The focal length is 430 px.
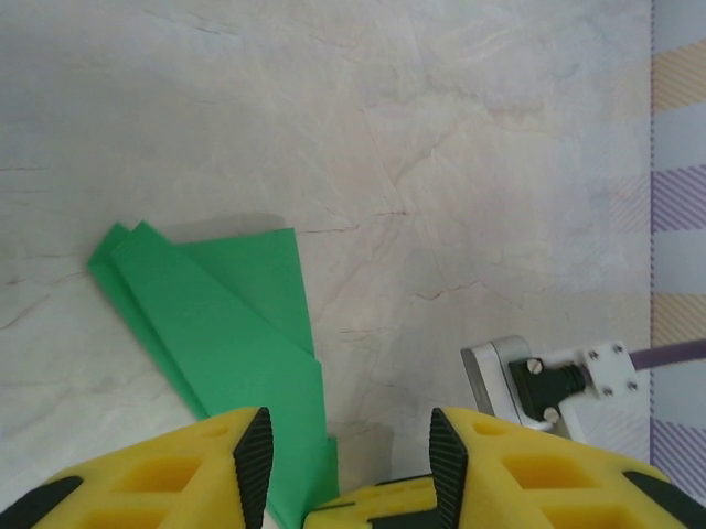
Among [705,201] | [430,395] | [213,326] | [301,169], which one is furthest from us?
[705,201]

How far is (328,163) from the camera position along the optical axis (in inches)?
7.92

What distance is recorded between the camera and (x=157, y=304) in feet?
0.482

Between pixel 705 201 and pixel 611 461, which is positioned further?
pixel 705 201

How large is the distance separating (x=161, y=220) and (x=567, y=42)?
1.319 feet

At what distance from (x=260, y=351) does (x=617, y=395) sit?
0.441ft

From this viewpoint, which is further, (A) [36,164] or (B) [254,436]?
(A) [36,164]

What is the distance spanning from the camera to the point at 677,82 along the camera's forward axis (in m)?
0.608

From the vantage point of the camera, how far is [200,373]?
15.6 centimetres

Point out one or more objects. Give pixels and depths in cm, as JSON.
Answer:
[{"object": "plane", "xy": [222, 320], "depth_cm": 16.2}]

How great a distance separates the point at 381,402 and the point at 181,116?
0.528 ft

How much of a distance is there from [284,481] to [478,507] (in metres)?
0.137

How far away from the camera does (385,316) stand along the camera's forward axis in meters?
0.225

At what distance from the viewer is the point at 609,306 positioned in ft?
1.472

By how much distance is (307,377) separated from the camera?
18.8 centimetres

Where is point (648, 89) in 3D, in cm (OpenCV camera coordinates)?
(39.3, -23.0, 55.9)

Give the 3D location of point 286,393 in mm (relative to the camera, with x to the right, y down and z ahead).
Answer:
(-25, 54, 181)

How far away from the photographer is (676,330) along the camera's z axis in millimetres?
586
